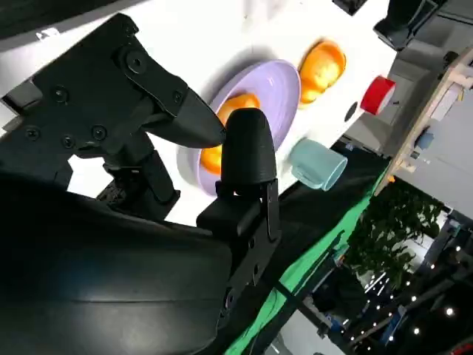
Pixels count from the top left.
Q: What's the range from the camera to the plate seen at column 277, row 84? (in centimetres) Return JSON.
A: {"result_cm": 38.4}
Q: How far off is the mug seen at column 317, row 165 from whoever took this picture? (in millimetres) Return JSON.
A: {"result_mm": 554}
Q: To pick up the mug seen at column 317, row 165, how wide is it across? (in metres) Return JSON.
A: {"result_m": 0.115}
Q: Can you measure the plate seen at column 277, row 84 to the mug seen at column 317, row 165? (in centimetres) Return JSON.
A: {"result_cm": 22.0}
